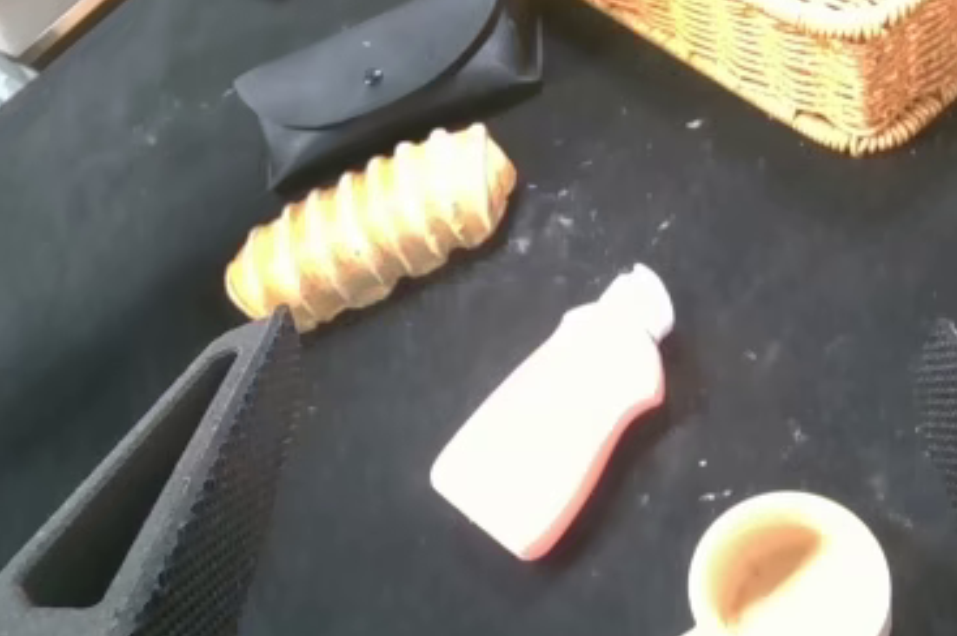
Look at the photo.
Tell me if the bottle at pixel (517, 467) is wider than 30 mm.
Answer: yes
camera to the bottle at pixel (517, 467) distance pls
In mm, please. No need to be exact.
Answer: 303 mm
What's the 3D distance the bottle at pixel (517, 467) to the cup at pixel (791, 577), in mm? No need to be exact.
Answer: 100 mm
How far does the cup lie from the point of view of this shot, in mm? No need to be exact.
Answer: 271 mm
So how long's the bottle at pixel (517, 467), in mm? No need to be exact.
Answer: 112 mm
